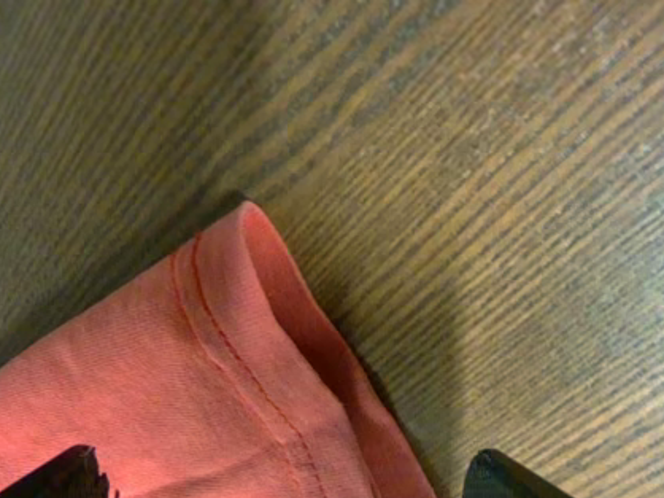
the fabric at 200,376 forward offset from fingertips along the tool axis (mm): 24
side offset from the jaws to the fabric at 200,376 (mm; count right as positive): -18
